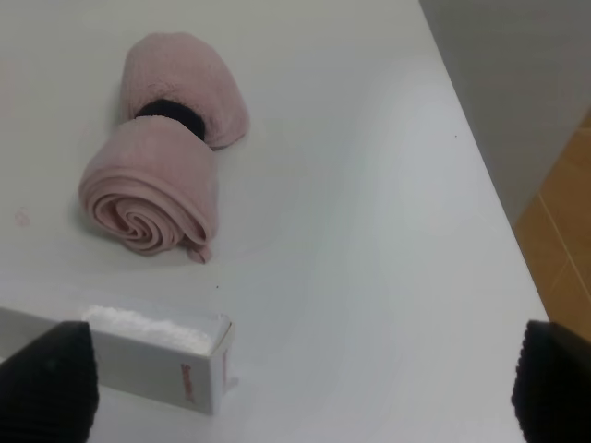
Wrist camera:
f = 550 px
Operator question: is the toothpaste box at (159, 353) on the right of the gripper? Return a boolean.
False
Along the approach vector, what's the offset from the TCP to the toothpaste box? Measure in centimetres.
14.9 centimeters ahead.
